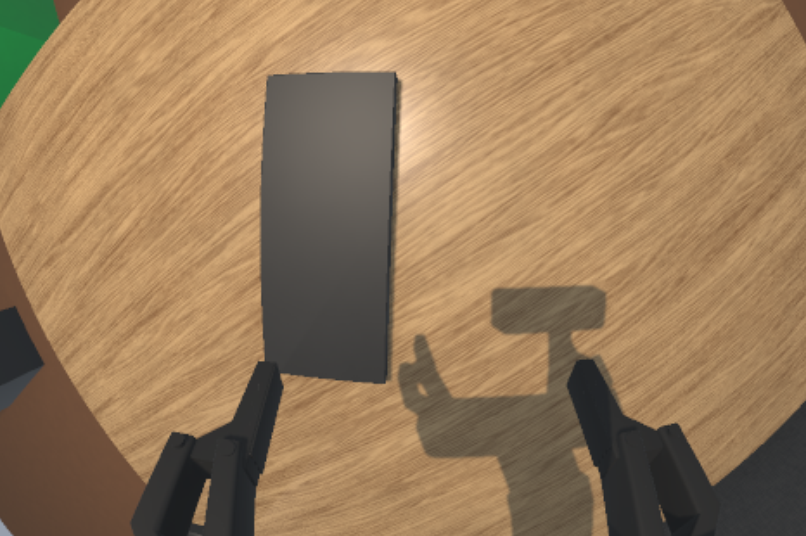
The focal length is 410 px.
is the box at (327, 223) on the gripper's right side
True or false?
false
Sideways distance, fingertips to the spot at (748, 165) (mm)?
right: 335
For the fingertips to meet the spot at (585, 75), what sideways, vertical and forward/back shift is required (mm)?
right: 148 / up: 63 / forward: 248
teleop check: sideways distance from claw to the spot at (682, 324) (mm)?
right: 258
Along the approach vector, what's the offset from the TCP to the box (mm)? Digits only.
191
What's the camera depth reading for the spot at (748, 165) (mm)? Digits only.
303
